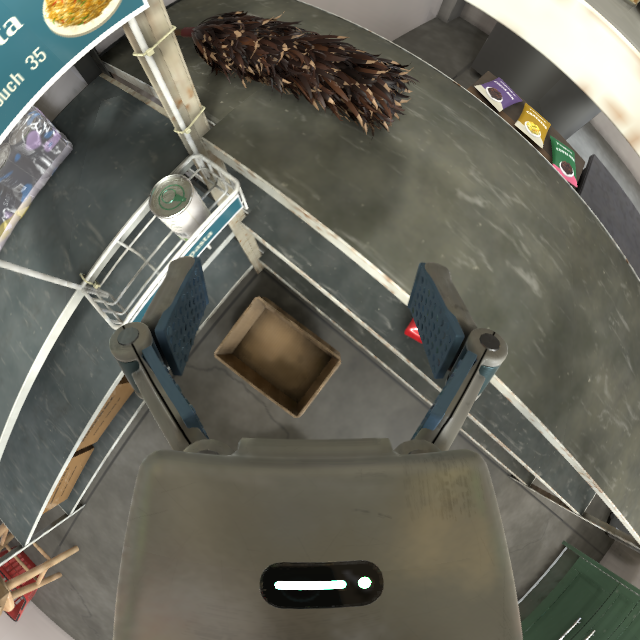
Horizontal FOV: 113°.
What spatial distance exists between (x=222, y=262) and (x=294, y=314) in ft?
0.91

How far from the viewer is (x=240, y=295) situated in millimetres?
1018

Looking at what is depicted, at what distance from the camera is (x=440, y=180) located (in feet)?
1.12

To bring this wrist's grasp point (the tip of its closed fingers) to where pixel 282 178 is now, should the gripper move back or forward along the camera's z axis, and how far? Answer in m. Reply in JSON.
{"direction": "forward", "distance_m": 0.195}

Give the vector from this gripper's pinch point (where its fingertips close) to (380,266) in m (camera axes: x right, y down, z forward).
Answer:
(0.067, -0.040, 0.193)

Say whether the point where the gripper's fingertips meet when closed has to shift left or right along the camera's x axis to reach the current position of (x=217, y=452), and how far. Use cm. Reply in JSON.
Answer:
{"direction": "left", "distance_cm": 1.9}

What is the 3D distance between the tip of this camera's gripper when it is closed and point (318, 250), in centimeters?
50.1

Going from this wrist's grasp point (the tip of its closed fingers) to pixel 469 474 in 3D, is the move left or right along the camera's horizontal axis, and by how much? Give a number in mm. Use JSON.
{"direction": "right", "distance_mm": 33}

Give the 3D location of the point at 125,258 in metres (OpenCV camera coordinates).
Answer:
(-0.432, -0.137, 0.621)

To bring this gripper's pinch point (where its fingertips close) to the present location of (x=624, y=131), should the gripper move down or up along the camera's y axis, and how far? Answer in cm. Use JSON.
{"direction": "up", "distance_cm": 4.2}

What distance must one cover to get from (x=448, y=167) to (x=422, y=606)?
412mm

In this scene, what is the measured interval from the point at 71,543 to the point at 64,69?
166.2 cm

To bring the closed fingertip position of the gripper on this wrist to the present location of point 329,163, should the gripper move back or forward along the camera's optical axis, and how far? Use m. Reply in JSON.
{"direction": "forward", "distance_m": 0.200}

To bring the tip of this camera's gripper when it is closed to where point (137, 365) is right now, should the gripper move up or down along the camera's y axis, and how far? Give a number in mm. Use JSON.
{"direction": "down", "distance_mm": 30}

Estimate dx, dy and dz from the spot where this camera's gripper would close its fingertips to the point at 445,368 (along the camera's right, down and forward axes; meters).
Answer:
(0.050, 0.033, -0.024)

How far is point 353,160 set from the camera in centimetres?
33.8

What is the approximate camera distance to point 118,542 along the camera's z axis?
2.967 ft

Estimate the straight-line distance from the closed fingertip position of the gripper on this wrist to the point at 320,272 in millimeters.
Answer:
489

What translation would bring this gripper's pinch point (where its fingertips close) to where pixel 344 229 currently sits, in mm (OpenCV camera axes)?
(30, -79, 194)

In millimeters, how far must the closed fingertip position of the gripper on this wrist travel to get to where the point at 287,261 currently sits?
498
